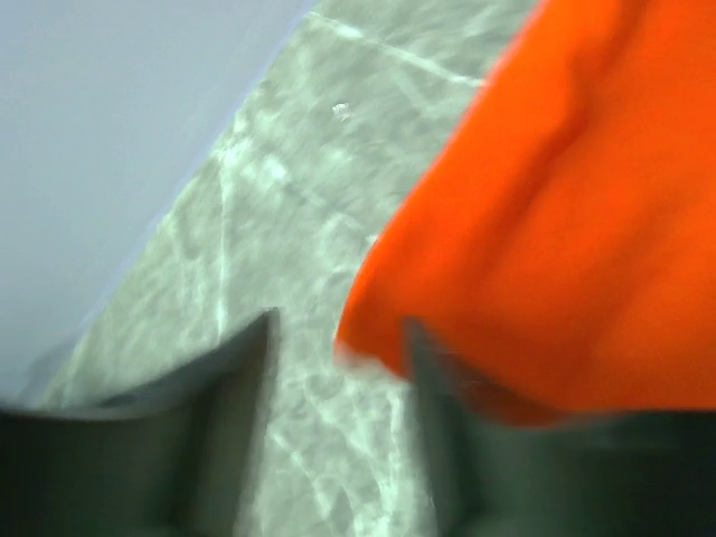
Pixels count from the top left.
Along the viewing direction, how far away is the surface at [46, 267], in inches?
13.8 inches.

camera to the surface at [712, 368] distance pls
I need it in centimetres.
13.0 centimetres.

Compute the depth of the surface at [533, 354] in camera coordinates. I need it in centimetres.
15.5 centimetres.

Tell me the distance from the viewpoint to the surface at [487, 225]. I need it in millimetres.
163 millimetres.

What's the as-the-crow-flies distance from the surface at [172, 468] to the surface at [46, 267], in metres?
0.364 metres.

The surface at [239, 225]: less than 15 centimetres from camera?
No.

